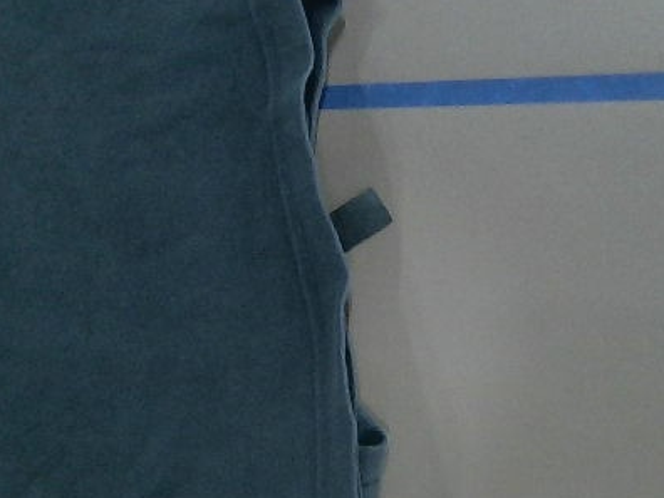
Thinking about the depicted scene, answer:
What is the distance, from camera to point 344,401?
0.938 feet

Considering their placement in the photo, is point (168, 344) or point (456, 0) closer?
point (456, 0)

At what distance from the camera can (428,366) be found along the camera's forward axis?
290 mm

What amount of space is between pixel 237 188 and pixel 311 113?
4.2 centimetres

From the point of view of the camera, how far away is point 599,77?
275 millimetres

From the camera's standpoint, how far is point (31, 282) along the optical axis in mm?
348

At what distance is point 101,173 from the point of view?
339mm

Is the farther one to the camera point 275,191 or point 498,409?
point 275,191

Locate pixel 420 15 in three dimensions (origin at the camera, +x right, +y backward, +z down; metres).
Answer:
(0.034, -0.301, -0.089)

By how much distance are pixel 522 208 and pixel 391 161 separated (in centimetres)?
5.4

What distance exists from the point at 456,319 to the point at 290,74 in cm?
11.4

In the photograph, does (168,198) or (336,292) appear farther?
(168,198)

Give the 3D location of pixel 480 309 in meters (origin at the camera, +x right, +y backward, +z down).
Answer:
(0.055, -0.285, 0.022)

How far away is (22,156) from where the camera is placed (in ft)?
1.16

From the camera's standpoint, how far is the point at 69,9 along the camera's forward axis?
1.148 ft

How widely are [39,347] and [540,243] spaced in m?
0.21

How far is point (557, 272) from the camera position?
27.6cm

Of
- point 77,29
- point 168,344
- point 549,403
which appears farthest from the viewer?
point 77,29

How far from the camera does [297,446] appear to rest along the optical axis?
0.30m

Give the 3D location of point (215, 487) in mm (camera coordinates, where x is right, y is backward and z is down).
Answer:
(-46, -310, 95)

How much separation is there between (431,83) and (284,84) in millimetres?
57

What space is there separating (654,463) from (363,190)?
0.15 metres

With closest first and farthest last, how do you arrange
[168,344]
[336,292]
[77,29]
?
[336,292] < [168,344] < [77,29]
